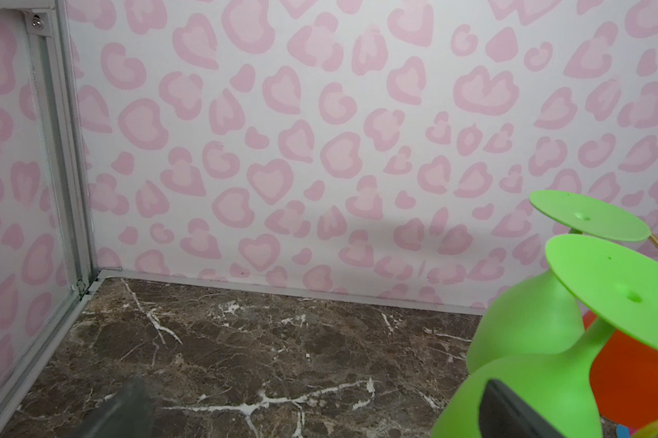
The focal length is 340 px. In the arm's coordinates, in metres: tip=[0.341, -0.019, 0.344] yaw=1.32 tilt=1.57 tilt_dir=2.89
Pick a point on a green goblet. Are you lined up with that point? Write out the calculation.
Green goblet: pixel (643, 301)
Spot straight below the gripper: below the picture
Offset right in the picture ≈ 0.154 m
Offset up in the picture ≈ 0.058 m
Picture right, in the arm's axes = (cos(yaw), sin(yaw)) = (cos(1.32), sin(1.32)) = (0.248, 0.969)
Picture up, in the arm's axes = (-sin(yaw), cos(yaw)) = (-0.969, 0.248)
Move = offset right × picture right + offset up × picture up = 0.154 × (0.248, 0.969) + 0.058 × (-0.969, 0.248) = (-0.018, 0.164) m
Target = tip + move = (0.341, -0.019) + (-0.018, 0.164) = (0.323, 0.145) m
Length of the move = √((-0.018)² + 0.164²) = 0.165 m
Lined up (within 0.02 m)? 0.165 ≥ 0.02, so no
